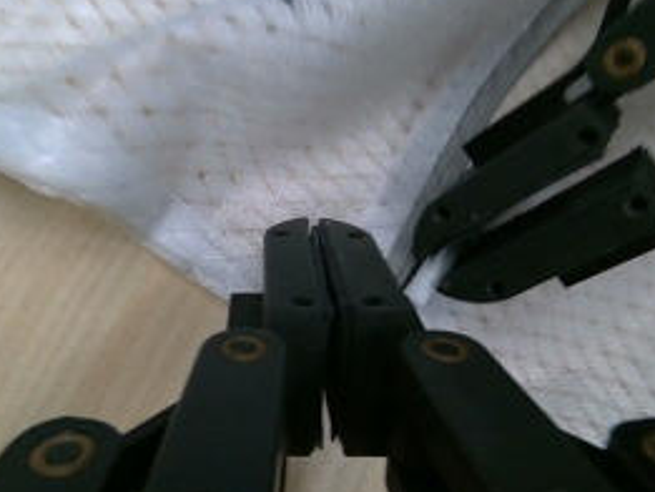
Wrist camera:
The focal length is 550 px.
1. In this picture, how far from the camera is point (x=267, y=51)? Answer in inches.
About 3.9 inches
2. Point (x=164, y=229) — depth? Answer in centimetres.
About 10.5 centimetres
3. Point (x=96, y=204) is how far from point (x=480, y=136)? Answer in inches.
About 2.9 inches
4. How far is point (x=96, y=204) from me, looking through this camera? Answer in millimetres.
About 90 millimetres
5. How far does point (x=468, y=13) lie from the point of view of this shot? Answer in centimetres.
About 12.2 centimetres
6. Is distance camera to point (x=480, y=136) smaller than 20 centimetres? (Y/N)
Y
